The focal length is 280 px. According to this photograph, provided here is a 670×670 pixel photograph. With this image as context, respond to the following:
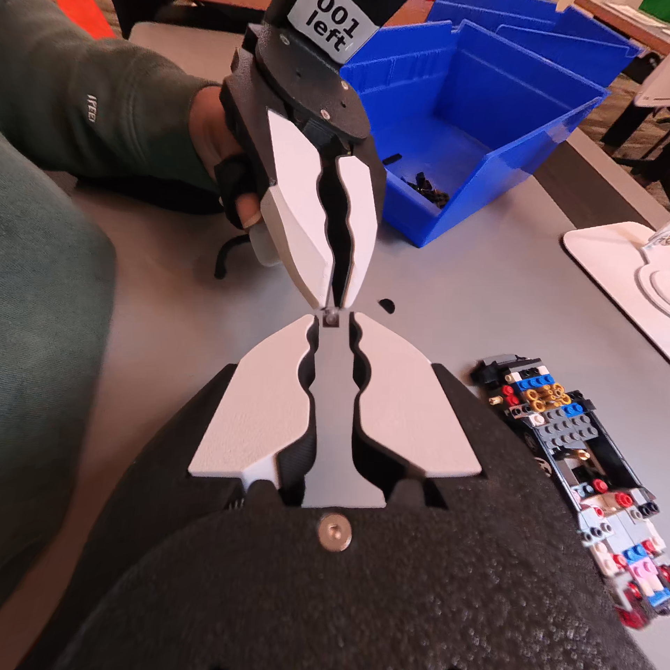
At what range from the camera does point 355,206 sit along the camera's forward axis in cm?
14.7

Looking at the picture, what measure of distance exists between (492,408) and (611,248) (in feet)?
0.97

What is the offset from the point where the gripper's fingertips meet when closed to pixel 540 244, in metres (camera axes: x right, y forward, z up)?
(0.241, 0.186, 0.098)

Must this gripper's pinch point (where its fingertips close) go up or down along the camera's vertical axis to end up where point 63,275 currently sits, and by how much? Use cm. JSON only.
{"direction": "up", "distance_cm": 2.7}

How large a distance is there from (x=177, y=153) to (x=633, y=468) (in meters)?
0.41

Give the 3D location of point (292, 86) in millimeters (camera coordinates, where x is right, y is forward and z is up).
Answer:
(-21, 138, 122)

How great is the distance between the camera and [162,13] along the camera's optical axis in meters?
0.52

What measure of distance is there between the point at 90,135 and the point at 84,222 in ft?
0.28

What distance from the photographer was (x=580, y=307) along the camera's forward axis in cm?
28.8

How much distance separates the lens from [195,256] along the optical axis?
0.24 m

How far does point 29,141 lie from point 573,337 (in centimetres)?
49.9

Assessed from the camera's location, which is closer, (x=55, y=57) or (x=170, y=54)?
(x=55, y=57)

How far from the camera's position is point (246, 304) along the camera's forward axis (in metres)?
0.23

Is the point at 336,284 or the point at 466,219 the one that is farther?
the point at 466,219

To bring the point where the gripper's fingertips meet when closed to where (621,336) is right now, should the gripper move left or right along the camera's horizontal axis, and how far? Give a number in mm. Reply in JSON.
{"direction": "right", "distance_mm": 283}

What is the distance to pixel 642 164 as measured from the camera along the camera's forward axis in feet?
6.27

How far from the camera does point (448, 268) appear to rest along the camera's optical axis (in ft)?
0.94

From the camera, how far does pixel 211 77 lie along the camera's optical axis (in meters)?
0.40

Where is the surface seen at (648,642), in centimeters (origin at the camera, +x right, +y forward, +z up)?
(17.9, 16.1, -17.5)

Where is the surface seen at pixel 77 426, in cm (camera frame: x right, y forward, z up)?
(-14.8, 16.1, -5.3)

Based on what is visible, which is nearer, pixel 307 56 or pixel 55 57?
pixel 307 56

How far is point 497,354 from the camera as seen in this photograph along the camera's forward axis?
0.24m

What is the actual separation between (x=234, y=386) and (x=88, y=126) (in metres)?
0.27

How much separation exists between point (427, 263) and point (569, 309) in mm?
151

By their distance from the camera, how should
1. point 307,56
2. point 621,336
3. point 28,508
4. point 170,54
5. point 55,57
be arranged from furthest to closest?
point 170,54
point 621,336
point 55,57
point 307,56
point 28,508

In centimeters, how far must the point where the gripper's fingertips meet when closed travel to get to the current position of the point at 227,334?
10.8

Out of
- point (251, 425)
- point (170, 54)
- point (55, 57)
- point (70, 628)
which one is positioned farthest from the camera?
point (170, 54)
